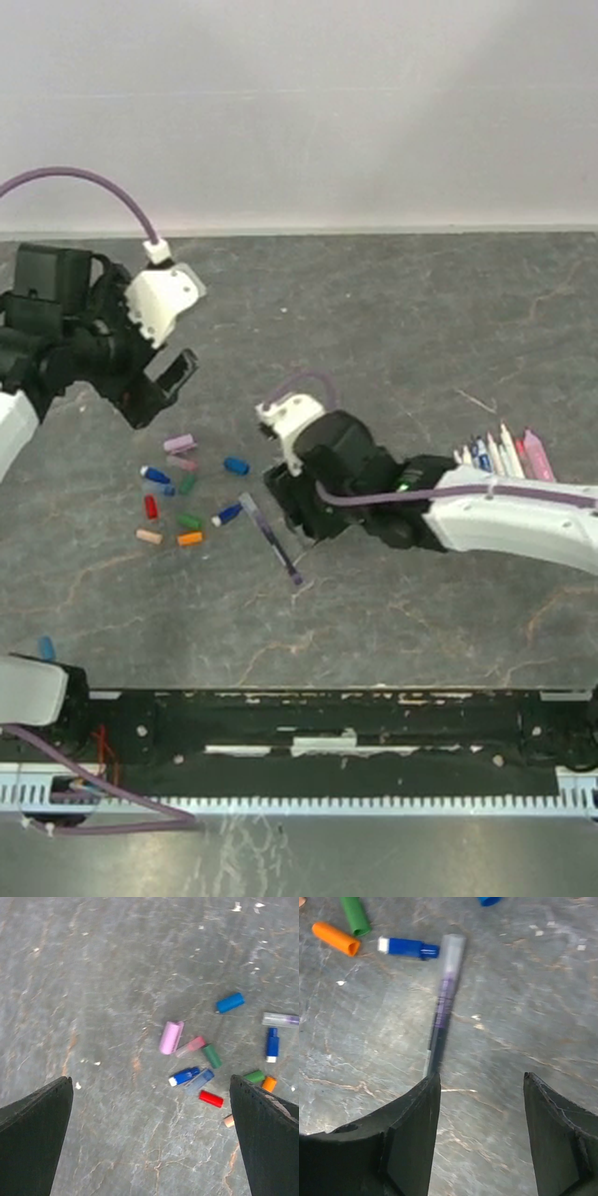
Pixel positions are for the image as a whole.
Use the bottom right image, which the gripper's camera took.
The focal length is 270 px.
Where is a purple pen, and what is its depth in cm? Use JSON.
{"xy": [443, 1002], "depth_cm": 19.8}
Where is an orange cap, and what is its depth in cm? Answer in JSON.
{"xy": [335, 939], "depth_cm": 19.1}
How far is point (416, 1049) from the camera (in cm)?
20.6
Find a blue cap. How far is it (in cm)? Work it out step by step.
Position in the image: (408, 948)
Endpoints: (377, 942), (439, 953)
Apparent size = √((439 − 377)² + (953 − 942)²) = 63 px
True size ≈ 4.4 cm
Depth = focal length × true size / apparent size = 270 × 4.4 / 63 = 18.9 cm
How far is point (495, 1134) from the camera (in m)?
0.210
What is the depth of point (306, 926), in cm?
20.0
